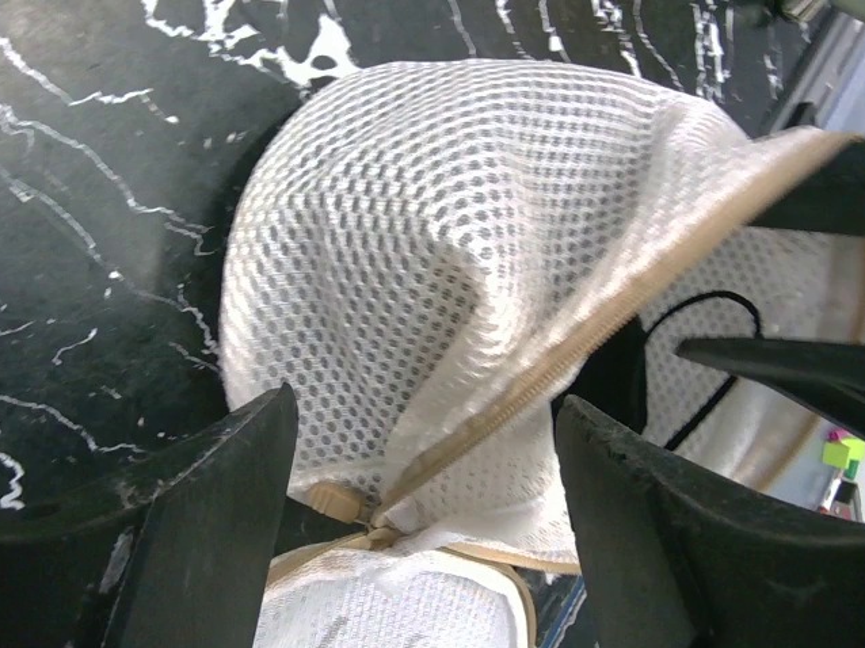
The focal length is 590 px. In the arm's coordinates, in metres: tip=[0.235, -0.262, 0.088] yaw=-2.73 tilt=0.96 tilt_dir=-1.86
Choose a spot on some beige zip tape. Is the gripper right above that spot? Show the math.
Beige zip tape: pixel (742, 206)
Where the gripper would land: (422, 404)
Error right in the image ≈ 0.044 m
Error up in the image ≈ 0.050 m
Image right, in the arm's axes = (cos(yaw), sin(yaw)) = (cos(-2.73), sin(-2.73)) = (-0.916, -0.400)
Image up, in the arm's axes = (-sin(yaw), cos(yaw)) = (0.400, -0.916)
Move = error right × image right + error up × image up = 0.044 × (-0.916, -0.400) + 0.050 × (0.400, -0.916) = (-0.020, -0.063) m
Goal = tip + move = (0.235, -0.262) + (-0.020, -0.063) = (0.215, -0.325) m
Distance to move = √((-0.020)² + (-0.063)²) = 0.066 m
Lined up (within 0.02 m)? 0.066 ≥ 0.02, so no
